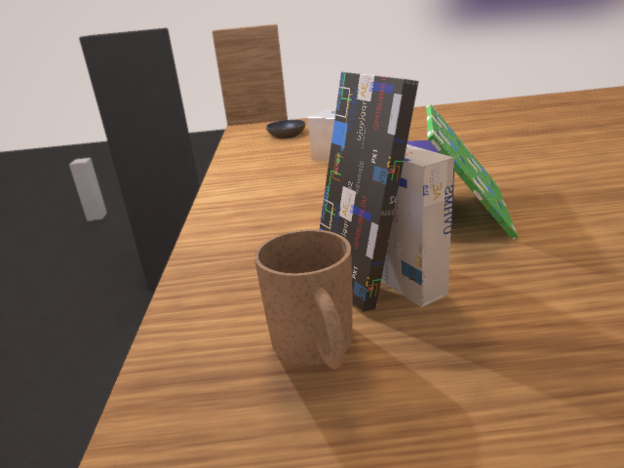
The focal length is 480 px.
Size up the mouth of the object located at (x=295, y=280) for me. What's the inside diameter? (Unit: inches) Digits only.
2.7
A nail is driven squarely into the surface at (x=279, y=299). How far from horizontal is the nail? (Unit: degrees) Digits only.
2
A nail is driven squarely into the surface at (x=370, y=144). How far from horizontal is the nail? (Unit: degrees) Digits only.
14
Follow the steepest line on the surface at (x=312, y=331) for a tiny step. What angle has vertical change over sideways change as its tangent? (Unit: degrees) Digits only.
87
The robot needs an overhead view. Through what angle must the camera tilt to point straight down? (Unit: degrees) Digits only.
64
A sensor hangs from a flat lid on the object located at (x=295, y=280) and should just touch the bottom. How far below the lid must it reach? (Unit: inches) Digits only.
3.2
